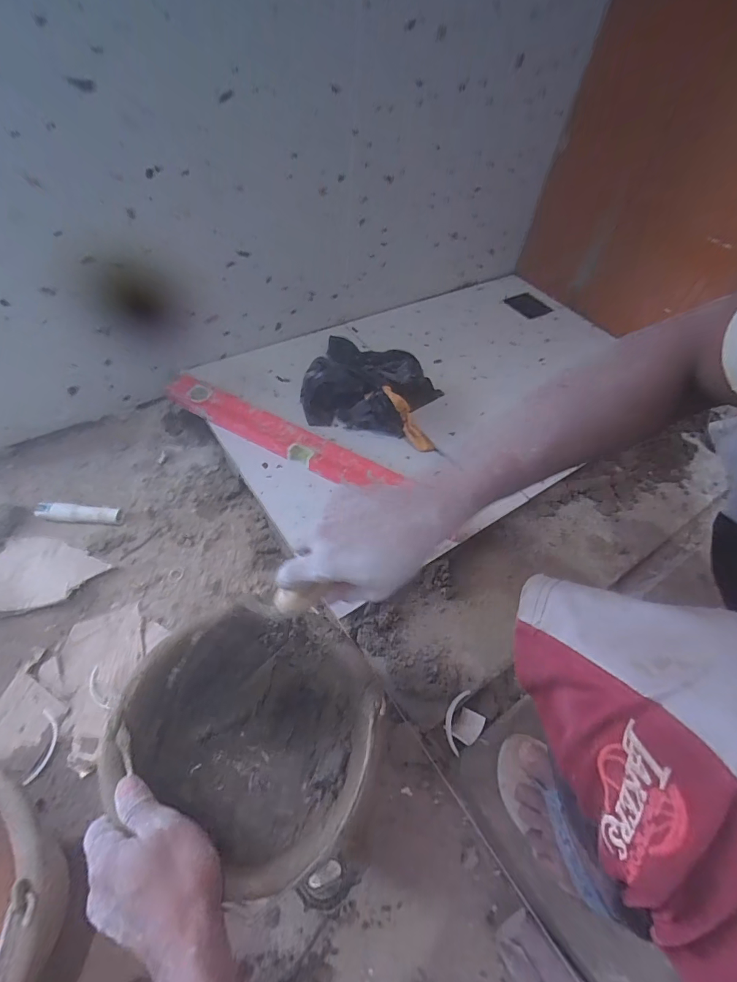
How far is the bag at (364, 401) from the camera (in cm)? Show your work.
Edge pixels: (308, 366), (441, 396)
True span ≈ 27.3 cm
Apparent span = √((441 − 308)² + (396 − 366)²) = 136 px
Focal length ≈ 430 px
Depth = focal length × true span / apparent span = 430 × 27.3 / 136 = 86.3 cm
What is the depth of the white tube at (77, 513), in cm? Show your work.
Edge pixels: (34, 510), (120, 517)
True span ≈ 14.5 cm
Apparent span = √((120 − 34)² + (517 − 510)²) = 86 px
Depth = focal length × true span / apparent span = 430 × 14.5 / 86 = 72.5 cm
